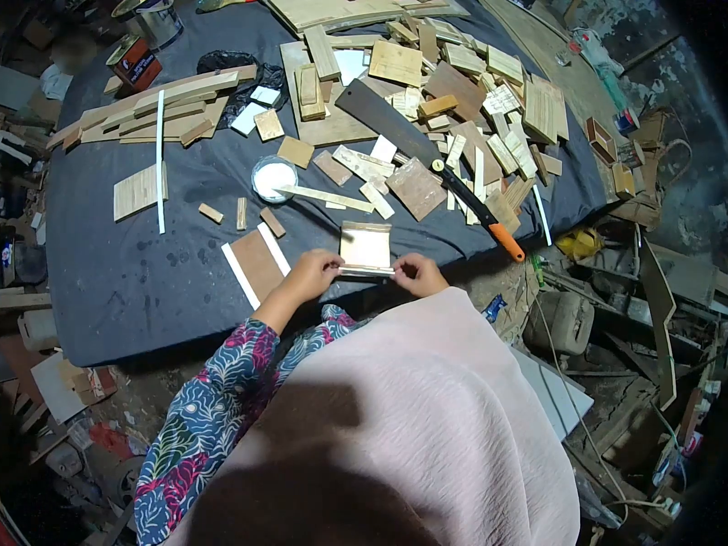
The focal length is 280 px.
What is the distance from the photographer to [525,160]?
0.596 meters

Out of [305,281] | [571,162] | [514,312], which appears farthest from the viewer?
[514,312]

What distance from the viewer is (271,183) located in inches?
19.77

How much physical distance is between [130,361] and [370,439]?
5.283ft

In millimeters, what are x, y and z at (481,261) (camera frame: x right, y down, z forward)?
(617, -57, 1365)

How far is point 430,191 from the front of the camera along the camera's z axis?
1.876 ft

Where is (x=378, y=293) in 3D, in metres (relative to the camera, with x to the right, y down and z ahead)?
(0.071, 0.099, 1.328)

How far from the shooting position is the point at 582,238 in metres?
1.266

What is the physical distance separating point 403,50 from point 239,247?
61.1cm

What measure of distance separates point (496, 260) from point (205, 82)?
1463 mm

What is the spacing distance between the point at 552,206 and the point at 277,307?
0.754m

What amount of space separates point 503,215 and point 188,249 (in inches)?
28.27

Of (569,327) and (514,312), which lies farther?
(514,312)

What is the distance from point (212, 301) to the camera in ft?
1.672

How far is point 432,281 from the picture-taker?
463 mm

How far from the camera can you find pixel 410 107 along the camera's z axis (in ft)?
1.805

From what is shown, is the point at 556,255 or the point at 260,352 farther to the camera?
the point at 556,255

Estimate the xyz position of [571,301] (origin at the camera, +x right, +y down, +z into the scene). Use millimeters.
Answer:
(1047, 137, 1107)

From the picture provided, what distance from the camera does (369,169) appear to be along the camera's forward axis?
561 millimetres

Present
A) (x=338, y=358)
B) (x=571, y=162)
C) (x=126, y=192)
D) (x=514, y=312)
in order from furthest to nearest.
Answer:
(x=514, y=312) → (x=571, y=162) → (x=126, y=192) → (x=338, y=358)

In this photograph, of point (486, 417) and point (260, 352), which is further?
point (260, 352)

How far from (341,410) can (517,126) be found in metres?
0.761

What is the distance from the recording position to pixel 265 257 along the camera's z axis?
51.9 centimetres
